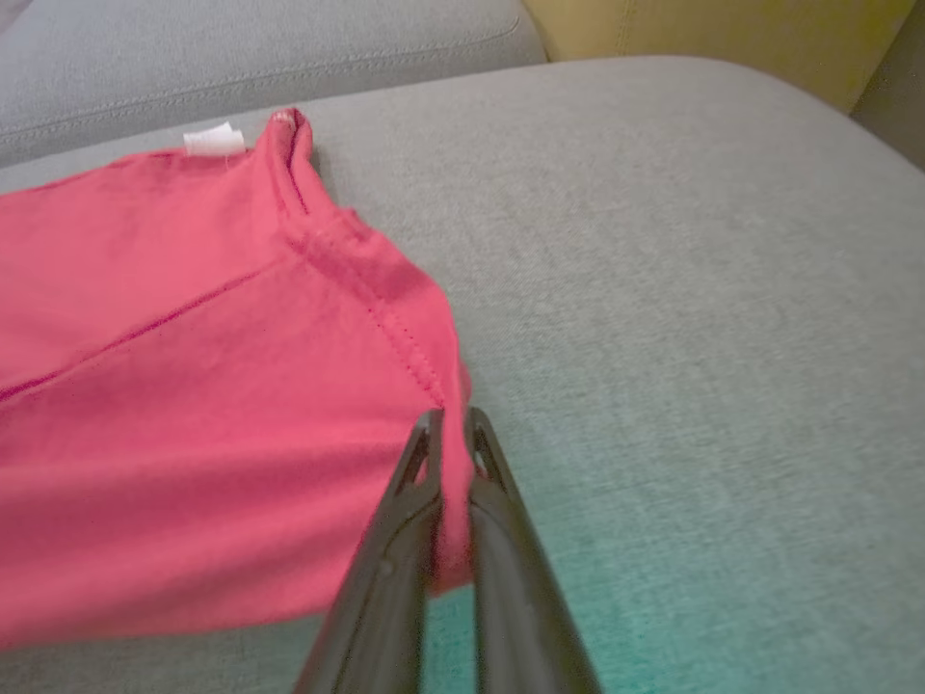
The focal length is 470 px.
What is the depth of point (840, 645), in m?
0.107
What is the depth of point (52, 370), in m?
0.131
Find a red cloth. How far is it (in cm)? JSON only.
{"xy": [181, 338], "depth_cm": 13.8}
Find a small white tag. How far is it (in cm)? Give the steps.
Position in the image: (220, 141)
Endpoints: (186, 150), (242, 134)
Apparent size = √((242 − 186)² + (150 − 134)²) = 58 px
True size ≈ 2.7 cm
Depth = focal length × true size / apparent size = 470 × 2.7 / 58 = 21.9 cm
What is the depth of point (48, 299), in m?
0.171
